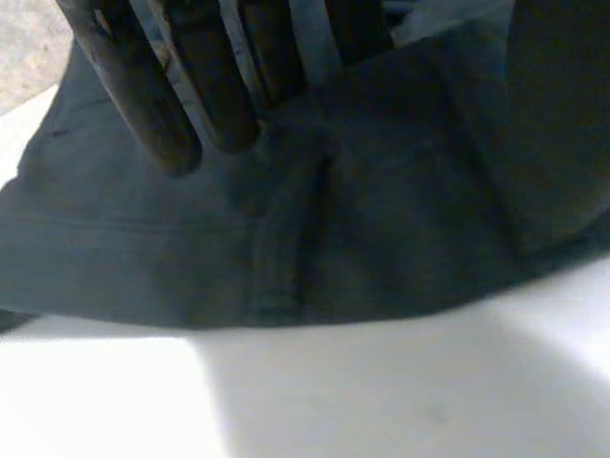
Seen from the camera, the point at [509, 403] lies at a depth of 24.8 cm.
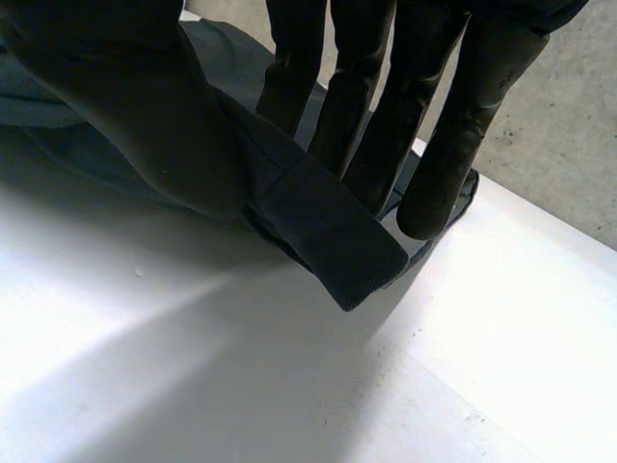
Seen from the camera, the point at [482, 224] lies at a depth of 47.4 cm.
